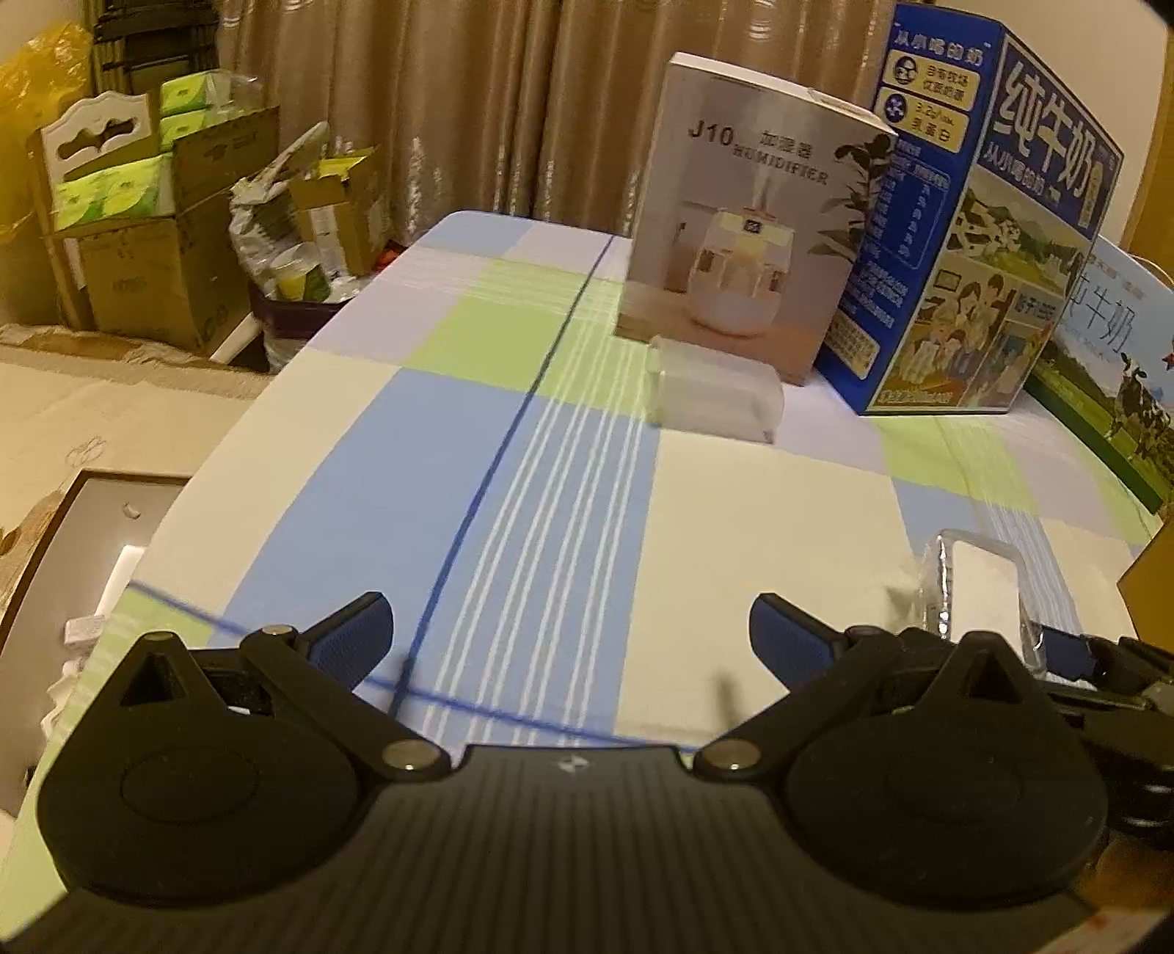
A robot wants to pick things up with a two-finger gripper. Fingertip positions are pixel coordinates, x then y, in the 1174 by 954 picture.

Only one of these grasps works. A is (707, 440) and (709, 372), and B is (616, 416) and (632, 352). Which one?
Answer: A

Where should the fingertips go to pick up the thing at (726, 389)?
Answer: [[632, 371], [784, 435]]

